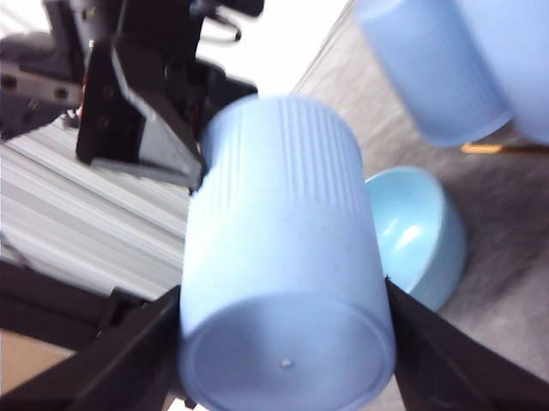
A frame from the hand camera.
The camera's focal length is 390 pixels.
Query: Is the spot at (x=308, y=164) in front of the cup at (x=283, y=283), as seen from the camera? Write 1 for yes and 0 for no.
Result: 0
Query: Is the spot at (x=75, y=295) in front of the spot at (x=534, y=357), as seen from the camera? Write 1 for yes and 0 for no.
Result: 0
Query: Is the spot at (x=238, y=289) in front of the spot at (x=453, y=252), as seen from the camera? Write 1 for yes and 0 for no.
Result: 1
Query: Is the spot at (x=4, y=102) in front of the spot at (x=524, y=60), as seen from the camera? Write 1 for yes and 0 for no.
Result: 0
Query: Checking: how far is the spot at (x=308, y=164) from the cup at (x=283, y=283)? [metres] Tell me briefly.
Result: Looks like 0.038 m.
